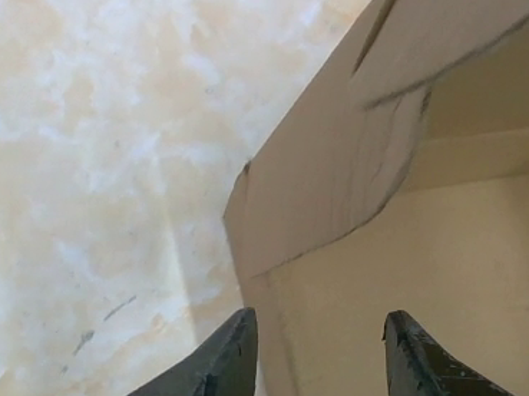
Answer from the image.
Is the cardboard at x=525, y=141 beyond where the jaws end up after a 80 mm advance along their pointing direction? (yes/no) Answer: Yes
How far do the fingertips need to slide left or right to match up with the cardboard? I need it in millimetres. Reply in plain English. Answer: The left/right gap between the gripper fingers and the cardboard measures 116 mm right.
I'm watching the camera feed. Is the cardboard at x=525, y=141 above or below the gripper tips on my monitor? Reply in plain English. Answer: In the shot, the cardboard at x=525, y=141 is above the gripper tips.
